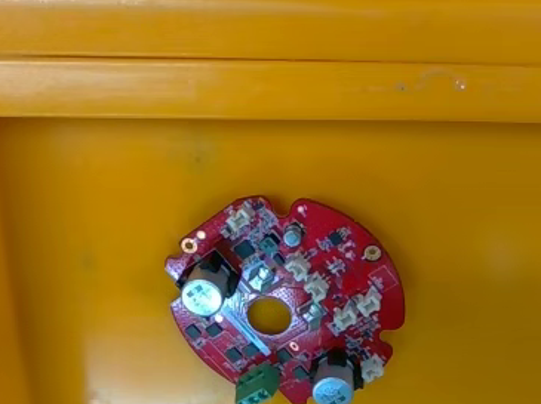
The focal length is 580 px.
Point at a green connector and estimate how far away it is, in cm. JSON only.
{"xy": [257, 385], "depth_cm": 23.1}
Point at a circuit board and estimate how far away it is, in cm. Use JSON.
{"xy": [331, 278], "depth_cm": 22.1}
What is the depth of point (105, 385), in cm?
24.8
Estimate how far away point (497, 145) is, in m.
0.220
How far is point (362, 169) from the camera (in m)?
0.221
